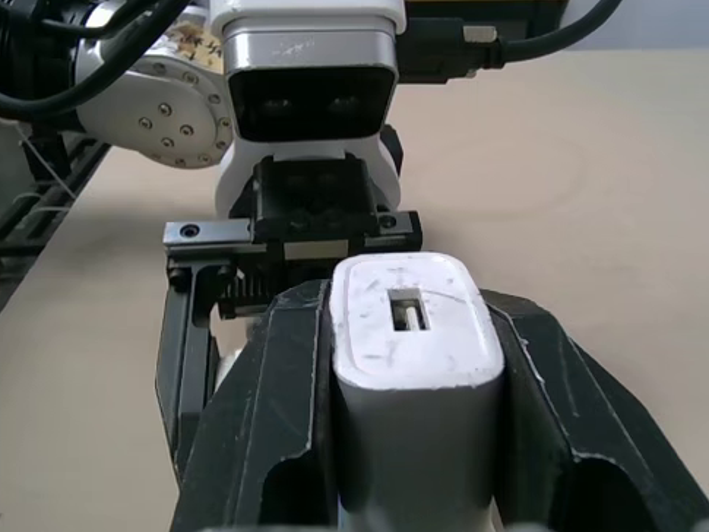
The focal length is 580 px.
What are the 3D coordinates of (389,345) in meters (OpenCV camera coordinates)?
(0.004, 0.010, 0.072)

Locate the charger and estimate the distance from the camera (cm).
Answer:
[415, 345], 7.2 cm

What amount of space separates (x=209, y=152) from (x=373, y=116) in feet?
0.34

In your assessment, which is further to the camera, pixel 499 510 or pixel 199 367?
pixel 199 367

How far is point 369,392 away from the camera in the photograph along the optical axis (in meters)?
0.07

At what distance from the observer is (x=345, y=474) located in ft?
0.24

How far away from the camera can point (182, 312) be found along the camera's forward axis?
0.15 metres

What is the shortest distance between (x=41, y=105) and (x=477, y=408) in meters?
0.17

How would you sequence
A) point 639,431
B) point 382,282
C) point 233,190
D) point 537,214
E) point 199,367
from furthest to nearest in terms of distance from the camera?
1. point 537,214
2. point 233,190
3. point 199,367
4. point 382,282
5. point 639,431

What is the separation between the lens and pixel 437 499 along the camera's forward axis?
77 millimetres

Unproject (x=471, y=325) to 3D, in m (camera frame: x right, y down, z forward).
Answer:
(0.015, 0.008, 0.075)

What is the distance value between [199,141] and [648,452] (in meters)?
0.22

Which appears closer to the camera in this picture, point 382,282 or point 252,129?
point 382,282

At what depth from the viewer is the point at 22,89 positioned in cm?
22.6

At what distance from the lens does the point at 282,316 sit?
0.08m

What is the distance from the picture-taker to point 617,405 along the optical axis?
0.06 meters

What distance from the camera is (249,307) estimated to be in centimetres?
16.6
